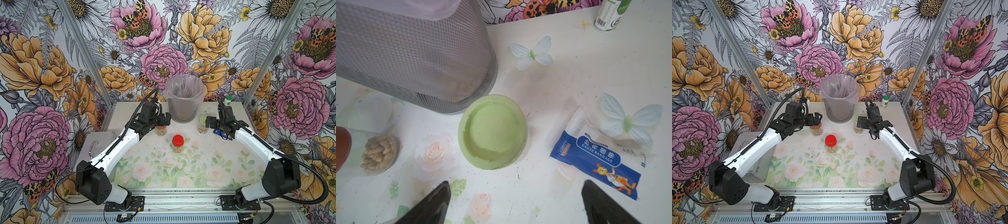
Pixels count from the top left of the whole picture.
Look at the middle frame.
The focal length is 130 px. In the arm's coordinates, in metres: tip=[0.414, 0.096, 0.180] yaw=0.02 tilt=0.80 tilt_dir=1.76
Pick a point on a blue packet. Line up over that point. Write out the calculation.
Blue packet: pixel (595, 161)
Where the gripper would land: (532, 169)
Offset right in the picture ≈ 0.102 m
Offset up in the picture ≈ 0.015 m
Picture right, in the arm's axes = (cos(yaw), sin(yaw)) = (cos(0.02), sin(0.02)) = (1.000, 0.020)
Picture up, in the arm's axes = (-sin(yaw), cos(yaw)) = (-0.020, 1.000)
Move = offset right × picture right + offset up × picture up = 0.102 × (1.000, 0.020) + 0.015 × (-0.020, 1.000) = (0.102, 0.017) m
Goal = tip + move = (0.414, 0.096) + (0.102, 0.017) = (0.516, 0.113) m
Distance to move = √(0.102² + 0.017²) = 0.103 m
Lined up to begin with (within 0.02 m)? 0.103 ≥ 0.02, so no
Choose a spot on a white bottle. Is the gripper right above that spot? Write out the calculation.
White bottle: pixel (611, 8)
Where the gripper would land: (532, 169)
Offset right in the picture ≈ 0.173 m
Offset up in the picture ≈ 0.287 m
Picture right, in the arm's axes = (cos(yaw), sin(yaw)) = (cos(0.02), sin(0.02)) = (1.000, 0.020)
Picture up, in the arm's axes = (-sin(yaw), cos(yaw)) = (-0.020, 1.000)
Move = offset right × picture right + offset up × picture up = 0.173 × (1.000, 0.020) + 0.287 × (-0.020, 1.000) = (0.167, 0.290) m
Goal = tip + move = (0.414, 0.096) + (0.167, 0.290) = (0.581, 0.386) m
Distance to move = √(0.167² + 0.290²) = 0.335 m
Lined up (within 0.02 m)? 0.335 ≥ 0.02, so no
